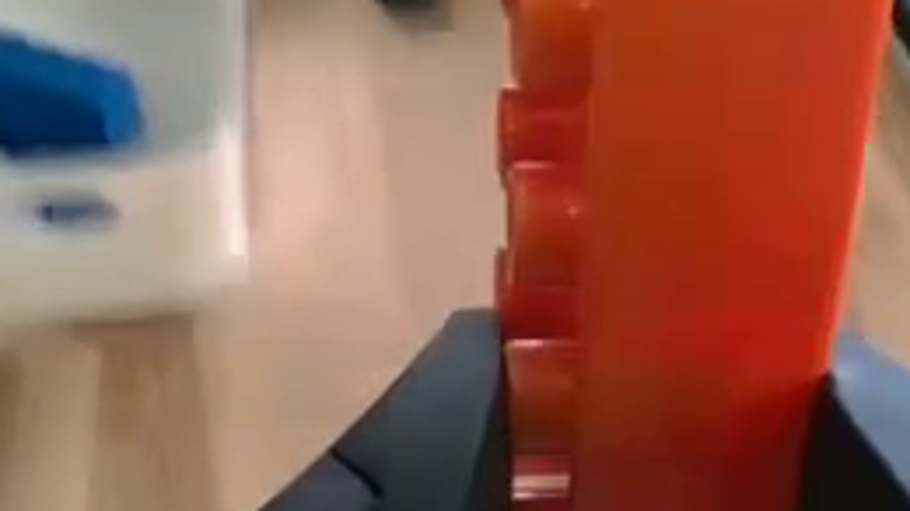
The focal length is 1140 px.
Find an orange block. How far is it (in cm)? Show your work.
Pixel: (698, 33)
Edges: (509, 255), (845, 270)
Size in pixels = sqrt((845 - 509)^2 + (270 - 255)^2) = 336 px
Real size: about 2.5 cm
Depth = focal length * real size / size in pixels = 1140 * 2.5 / 336 = 8.5 cm
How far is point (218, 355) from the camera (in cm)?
40.6
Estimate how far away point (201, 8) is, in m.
0.541
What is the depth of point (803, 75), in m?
0.078
